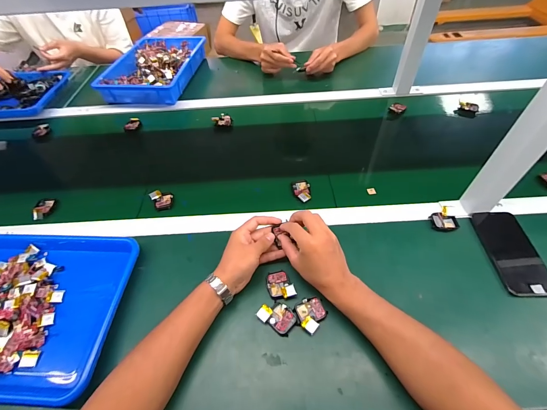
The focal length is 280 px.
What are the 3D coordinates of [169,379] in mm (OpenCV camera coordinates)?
(-133, 224, 362)

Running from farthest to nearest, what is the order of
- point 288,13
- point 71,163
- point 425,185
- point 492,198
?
point 71,163
point 288,13
point 425,185
point 492,198

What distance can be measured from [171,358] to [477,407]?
352 mm

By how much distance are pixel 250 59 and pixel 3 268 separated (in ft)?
2.85

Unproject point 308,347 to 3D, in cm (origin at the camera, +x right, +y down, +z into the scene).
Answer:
(5.1, 20.9, 41.3)

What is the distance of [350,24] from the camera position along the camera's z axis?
3.555ft

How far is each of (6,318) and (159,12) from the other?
2647 mm

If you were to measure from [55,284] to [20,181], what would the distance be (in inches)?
63.67

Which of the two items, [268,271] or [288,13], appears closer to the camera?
[268,271]

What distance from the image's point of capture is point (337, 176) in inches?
24.54

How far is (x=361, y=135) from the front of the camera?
118.2 cm

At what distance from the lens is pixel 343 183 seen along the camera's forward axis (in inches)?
24.20

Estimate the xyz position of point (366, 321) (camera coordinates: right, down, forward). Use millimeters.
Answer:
(126, 159, 383)

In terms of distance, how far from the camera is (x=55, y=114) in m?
0.80

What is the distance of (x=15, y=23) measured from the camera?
95.9cm

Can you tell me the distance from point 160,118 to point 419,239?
71.4cm

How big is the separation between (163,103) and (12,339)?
0.64 m

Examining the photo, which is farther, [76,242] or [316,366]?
[76,242]

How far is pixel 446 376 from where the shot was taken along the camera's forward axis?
322mm

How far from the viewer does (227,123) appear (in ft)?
2.45

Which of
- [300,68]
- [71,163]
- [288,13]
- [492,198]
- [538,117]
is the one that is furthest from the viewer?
[71,163]

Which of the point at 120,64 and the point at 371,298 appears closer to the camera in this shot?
the point at 371,298

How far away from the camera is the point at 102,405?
1.049ft
